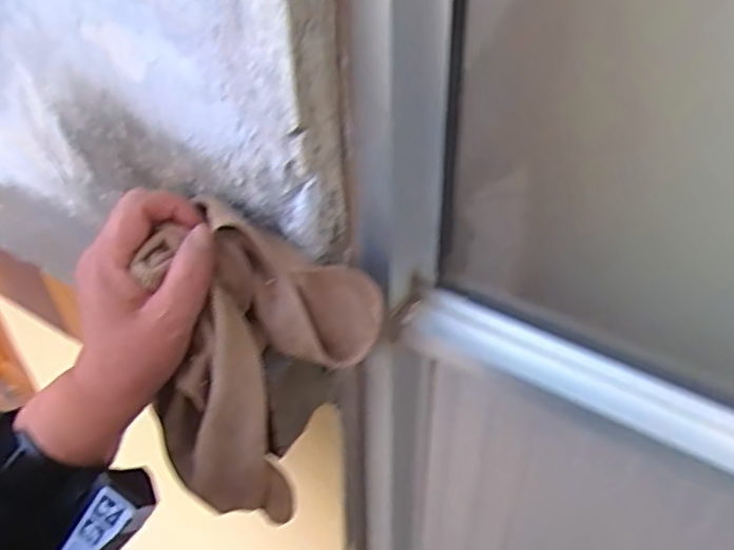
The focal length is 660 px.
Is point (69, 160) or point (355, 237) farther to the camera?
point (69, 160)

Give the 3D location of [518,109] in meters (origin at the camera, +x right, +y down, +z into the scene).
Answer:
(0.165, -0.181, 0.722)

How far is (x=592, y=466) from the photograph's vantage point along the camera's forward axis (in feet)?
1.402

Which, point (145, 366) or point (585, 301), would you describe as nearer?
point (145, 366)

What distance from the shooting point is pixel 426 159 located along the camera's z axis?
350 millimetres

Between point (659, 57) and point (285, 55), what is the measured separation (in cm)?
52.6

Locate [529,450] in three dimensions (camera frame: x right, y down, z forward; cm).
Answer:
(11.1, 12.0, 45.4)

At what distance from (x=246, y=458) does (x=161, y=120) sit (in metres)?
0.205

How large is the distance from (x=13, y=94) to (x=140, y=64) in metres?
0.144

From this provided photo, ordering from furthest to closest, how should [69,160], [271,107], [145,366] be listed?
[69,160], [145,366], [271,107]

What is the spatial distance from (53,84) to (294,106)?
0.199 m

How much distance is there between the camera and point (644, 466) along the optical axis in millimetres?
389

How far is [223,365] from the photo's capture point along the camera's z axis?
38.1 cm

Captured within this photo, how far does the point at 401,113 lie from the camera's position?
1.091 ft

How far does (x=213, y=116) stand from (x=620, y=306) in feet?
2.149

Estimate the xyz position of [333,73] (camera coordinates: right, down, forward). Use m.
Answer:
(-0.016, -0.100, 0.329)

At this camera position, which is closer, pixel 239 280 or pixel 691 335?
pixel 239 280

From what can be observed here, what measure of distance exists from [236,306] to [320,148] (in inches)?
4.27

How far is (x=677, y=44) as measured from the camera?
0.674 meters

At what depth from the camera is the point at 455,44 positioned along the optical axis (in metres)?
0.314

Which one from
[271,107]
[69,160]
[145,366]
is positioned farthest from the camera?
[69,160]

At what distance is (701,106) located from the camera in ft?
2.360

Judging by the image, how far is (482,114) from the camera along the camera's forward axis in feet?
2.379
